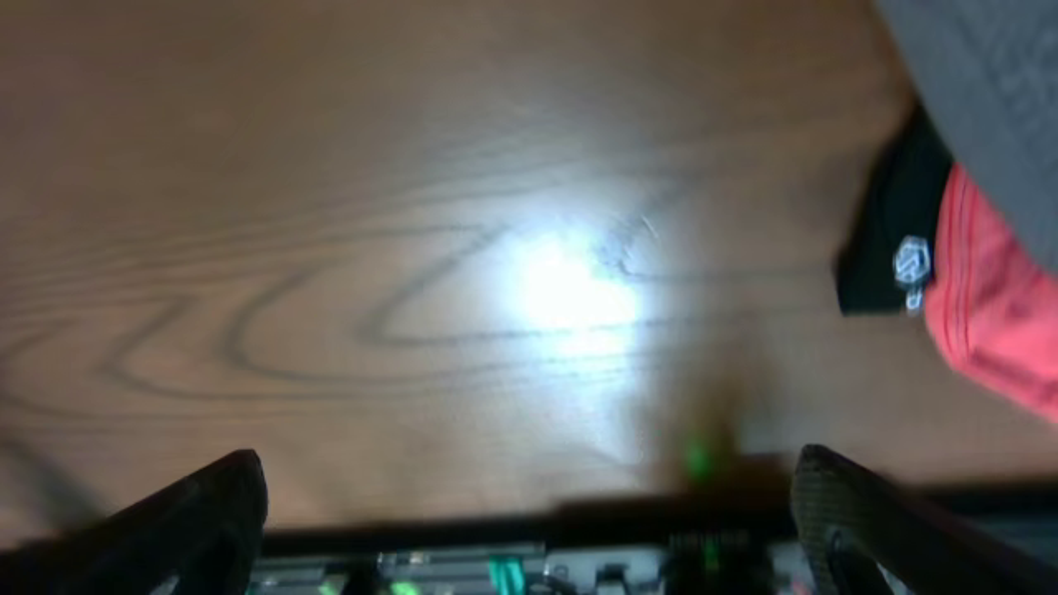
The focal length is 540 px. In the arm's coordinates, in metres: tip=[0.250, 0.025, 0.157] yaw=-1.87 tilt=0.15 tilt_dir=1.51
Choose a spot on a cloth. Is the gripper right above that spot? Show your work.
Cloth: at (989, 308)
Spot straight below the gripper: (579, 207)
Offset right in the picture ≈ 0.175 m
Offset up in the picture ≈ -0.031 m
Picture right, in the arm's axes = (cos(yaw), sin(yaw)) = (cos(-1.87), sin(-1.87)) = (-0.295, -0.956)
Picture up, in the arm's axes = (-sin(yaw), cos(yaw)) = (0.956, -0.295)
Move = offset right × picture right + offset up × picture up = 0.175 × (-0.295, -0.956) + (-0.031) × (0.956, -0.295) = (-0.081, -0.158) m
New position = tip + move = (0.250, 0.025) + (-0.081, -0.158) = (0.169, -0.133) m
Distance to move = √((-0.081)² + (-0.158)²) = 0.178 m
Lined up (within 0.02 m)? 0.178 ≥ 0.02, so no
